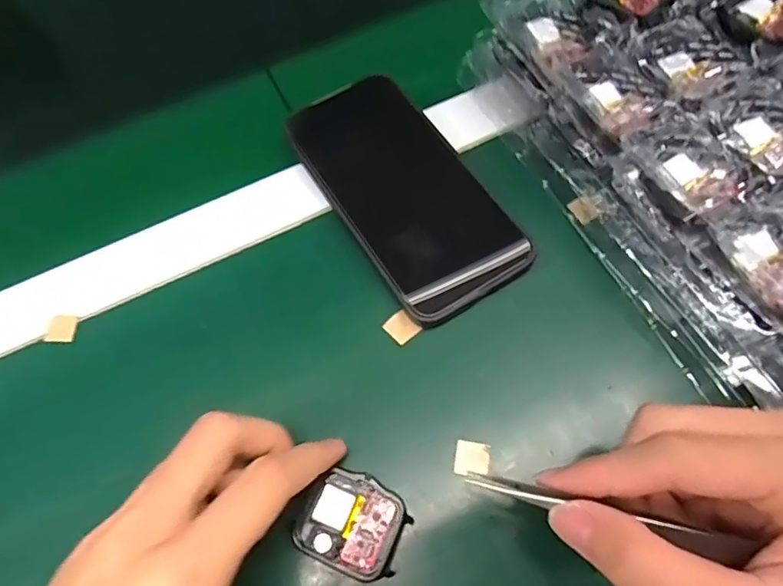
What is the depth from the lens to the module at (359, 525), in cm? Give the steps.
Opposite edges: (303, 503), (397, 541)
Actual size across the line of sight ~ 4.5 cm
Size in pixels = sqrt((397 - 303)**2 + (541 - 503)**2) = 101 px
Focal length ~ 530 px
Distance from the camera = focal length * actual size / size in pixels = 530 * 4.5 / 101 = 23.6 cm
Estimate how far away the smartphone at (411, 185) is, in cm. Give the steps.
Opposite edges: (335, 91), (481, 298)
Actual size across the line of sight ~ 14.6 cm
Size in pixels = sqrt((481 - 335)**2 + (298 - 91)**2) = 253 px
Distance from the camera = focal length * actual size / size in pixels = 530 * 14.6 / 253 = 30.6 cm
